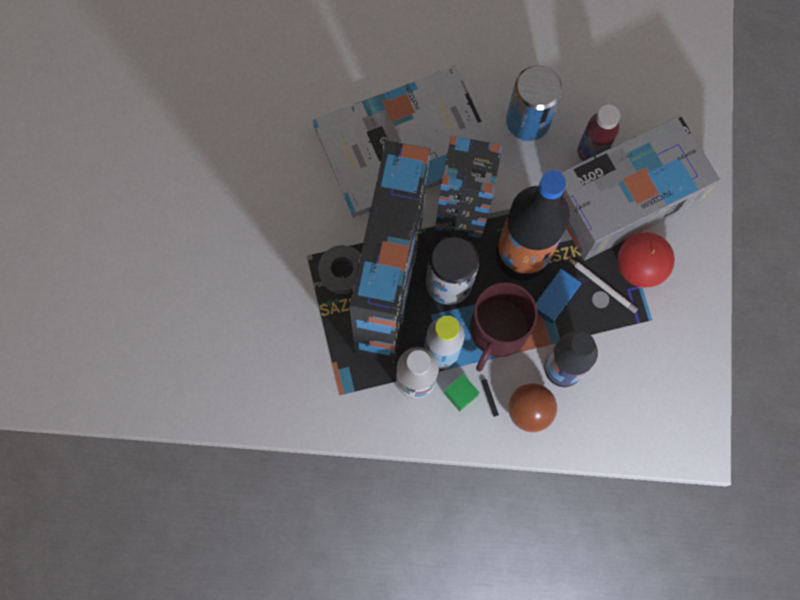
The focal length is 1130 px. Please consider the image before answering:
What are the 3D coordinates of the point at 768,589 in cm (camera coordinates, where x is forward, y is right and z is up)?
(220.7, 71.9, -56.5)

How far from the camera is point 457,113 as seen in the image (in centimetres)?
164.7

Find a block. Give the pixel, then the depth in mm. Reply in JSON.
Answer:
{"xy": [461, 392], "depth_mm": 1532}

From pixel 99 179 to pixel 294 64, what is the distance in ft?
1.089

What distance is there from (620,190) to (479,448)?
1.318 feet

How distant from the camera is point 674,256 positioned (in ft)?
5.135

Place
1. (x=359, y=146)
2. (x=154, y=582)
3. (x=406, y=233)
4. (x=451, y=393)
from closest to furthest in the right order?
1. (x=406, y=233)
2. (x=451, y=393)
3. (x=359, y=146)
4. (x=154, y=582)

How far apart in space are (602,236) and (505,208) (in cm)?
16.6

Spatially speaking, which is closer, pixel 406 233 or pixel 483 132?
pixel 406 233

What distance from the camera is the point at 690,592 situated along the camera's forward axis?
2.204 meters

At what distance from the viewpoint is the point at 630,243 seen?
1.560m

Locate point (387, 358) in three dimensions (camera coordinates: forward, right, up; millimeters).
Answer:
(1555, -17, -80)

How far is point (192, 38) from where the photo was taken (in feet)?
5.547

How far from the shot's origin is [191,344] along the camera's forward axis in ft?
5.174

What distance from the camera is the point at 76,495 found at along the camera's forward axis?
7.321 ft

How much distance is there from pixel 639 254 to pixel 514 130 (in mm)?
261

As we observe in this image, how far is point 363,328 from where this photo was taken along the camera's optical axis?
55.13 inches

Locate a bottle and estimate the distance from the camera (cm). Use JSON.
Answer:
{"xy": [445, 340], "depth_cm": 143.6}

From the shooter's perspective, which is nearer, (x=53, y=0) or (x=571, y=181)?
(x=571, y=181)
